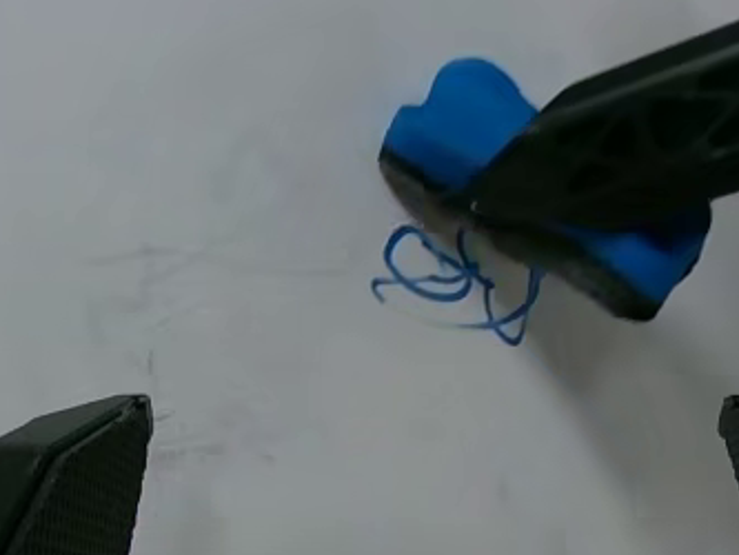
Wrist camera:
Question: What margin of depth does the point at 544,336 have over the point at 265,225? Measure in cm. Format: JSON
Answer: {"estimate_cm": 3.7}

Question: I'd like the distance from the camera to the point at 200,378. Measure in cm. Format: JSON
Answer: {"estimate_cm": 18.8}

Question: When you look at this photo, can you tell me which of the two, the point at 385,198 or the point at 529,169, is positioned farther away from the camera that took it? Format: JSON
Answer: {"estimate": "point at 385,198"}

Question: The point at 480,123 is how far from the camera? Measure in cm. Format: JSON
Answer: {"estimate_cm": 20.2}

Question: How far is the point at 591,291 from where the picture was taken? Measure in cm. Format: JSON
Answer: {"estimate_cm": 19.0}

